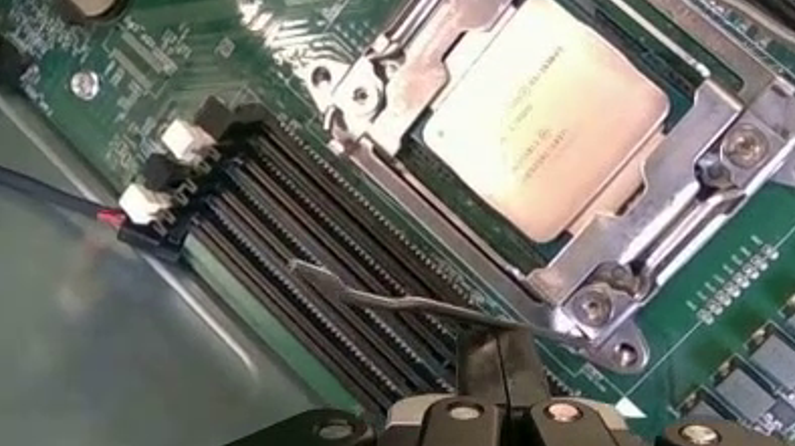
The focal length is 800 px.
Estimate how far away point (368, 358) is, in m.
0.191
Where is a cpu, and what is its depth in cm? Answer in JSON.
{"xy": [547, 136], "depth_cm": 16.8}
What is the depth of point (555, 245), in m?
0.172
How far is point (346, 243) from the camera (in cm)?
19.1
